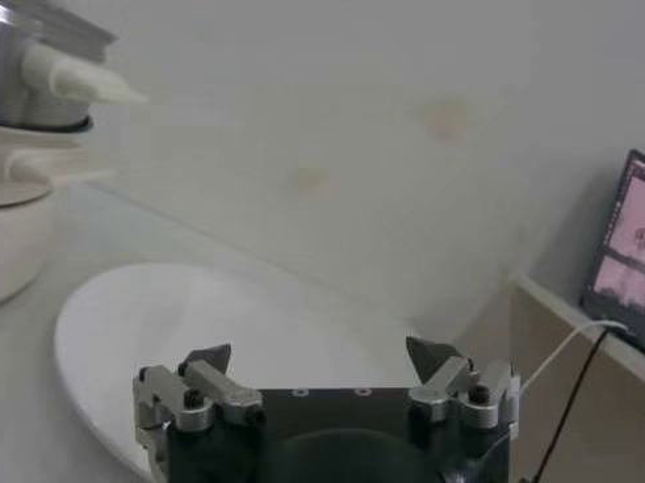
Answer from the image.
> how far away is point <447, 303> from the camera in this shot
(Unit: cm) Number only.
76
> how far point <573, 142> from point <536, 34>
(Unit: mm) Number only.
175
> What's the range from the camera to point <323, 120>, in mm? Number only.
651
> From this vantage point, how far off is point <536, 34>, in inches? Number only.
25
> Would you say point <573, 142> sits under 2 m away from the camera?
yep
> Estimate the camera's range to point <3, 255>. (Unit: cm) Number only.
28
